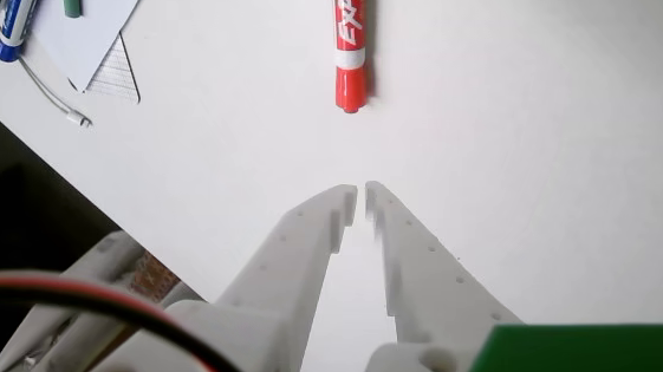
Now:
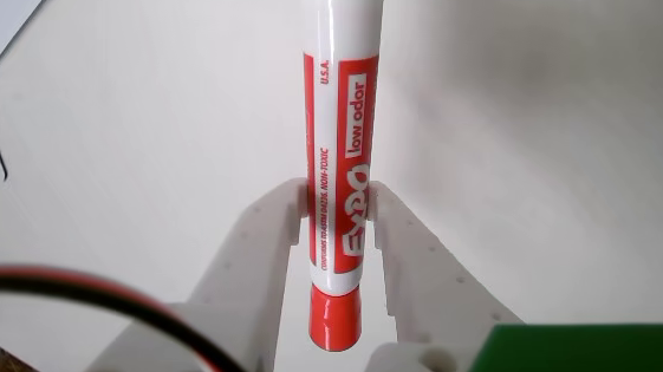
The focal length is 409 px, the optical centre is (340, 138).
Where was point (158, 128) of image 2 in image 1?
[235, 57]
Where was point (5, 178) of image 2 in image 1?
[138, 101]
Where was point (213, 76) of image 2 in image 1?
[269, 14]
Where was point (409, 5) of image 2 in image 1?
out of view
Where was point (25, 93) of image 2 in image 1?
[151, 34]
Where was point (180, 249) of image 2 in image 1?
[254, 158]
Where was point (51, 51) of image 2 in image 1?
[166, 1]
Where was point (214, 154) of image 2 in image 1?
[273, 77]
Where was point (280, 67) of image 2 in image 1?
[315, 4]
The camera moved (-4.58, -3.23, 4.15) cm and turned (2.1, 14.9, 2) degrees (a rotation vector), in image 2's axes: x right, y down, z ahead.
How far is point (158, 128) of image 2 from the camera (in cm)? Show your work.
Match in image 1: (235, 57)
Lens distortion: small
Corrected for the turn = (235, 57) rotated by (-2.1, -14.9, -2) degrees = (109, 71)
Shift in y = 71 - 128 = -57 px
Pixels from centre = 71 - 138 = -67 px
Depth = (focal length * move down - pixels from centre * move ahead) / shift = (409 * (-3.23) - (-67) * 4.15) / (-57) = (-1321.07 - (-278.05)) / (-57) = -1043.02 / (-57) = 18.3 cm
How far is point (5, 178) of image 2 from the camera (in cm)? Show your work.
Match in image 1: (138, 101)
Lens distortion: small
Corrected for the turn = (138, 101) rotated by (-2.1, -14.9, -2) degrees = (-18, 121)
Shift in y = 121 - 178 = -57 px
Pixels from centre = 121 - 138 = -17 px
Depth = (focal length * move down - pixels from centre * move ahead) / shift = (409 * (-3.23) - (-17) * 4.15) / (-57) = (-1321.07 - (-70.55)) / (-57) = -1250.52 / (-57) = 21.9 cm
